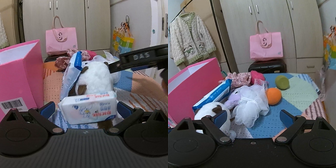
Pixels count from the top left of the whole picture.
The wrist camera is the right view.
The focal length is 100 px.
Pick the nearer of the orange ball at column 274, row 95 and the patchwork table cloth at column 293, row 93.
orange ball
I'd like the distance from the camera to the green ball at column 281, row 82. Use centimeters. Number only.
26.7
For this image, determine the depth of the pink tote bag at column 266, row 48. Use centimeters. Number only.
86.1
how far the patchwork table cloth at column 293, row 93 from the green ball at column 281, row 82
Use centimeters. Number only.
4.6
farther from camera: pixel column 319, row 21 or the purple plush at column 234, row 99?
pixel column 319, row 21
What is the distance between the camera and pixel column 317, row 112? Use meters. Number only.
0.174
